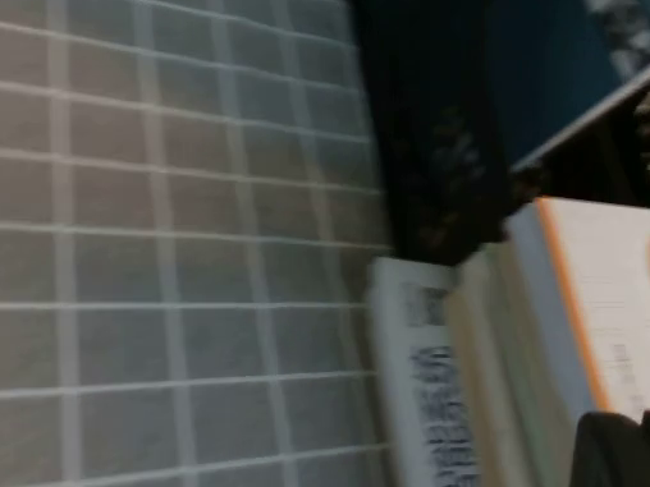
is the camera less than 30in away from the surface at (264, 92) yes
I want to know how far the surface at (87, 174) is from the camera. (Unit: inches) 15.8
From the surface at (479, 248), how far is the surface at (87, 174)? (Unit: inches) 8.2
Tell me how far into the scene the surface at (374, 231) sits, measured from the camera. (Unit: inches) 18.8
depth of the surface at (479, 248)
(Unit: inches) 16.5
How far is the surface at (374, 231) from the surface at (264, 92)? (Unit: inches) 4.5
